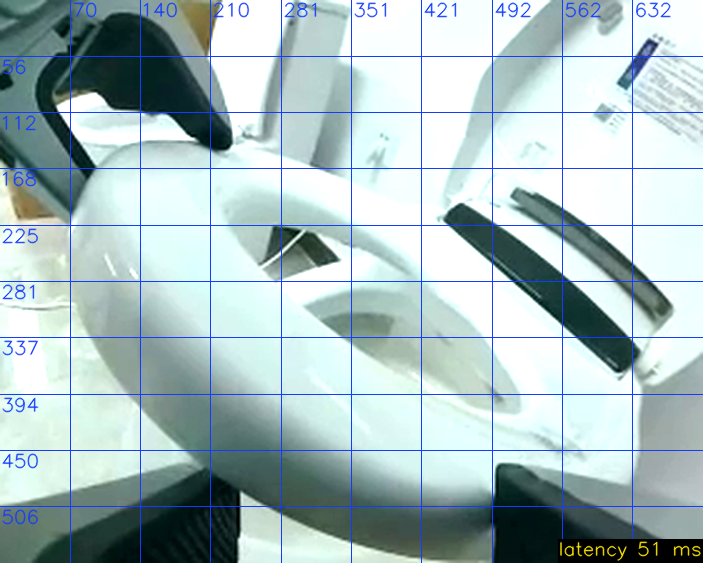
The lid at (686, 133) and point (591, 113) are 124 millimeters apart.
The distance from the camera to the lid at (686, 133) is 351 millimeters.
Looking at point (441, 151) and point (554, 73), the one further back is point (441, 151).
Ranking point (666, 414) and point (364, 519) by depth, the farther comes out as point (666, 414).
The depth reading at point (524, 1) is 540 millimeters.
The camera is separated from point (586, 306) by 392 millimeters.
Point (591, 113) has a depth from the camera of 430 millimeters.
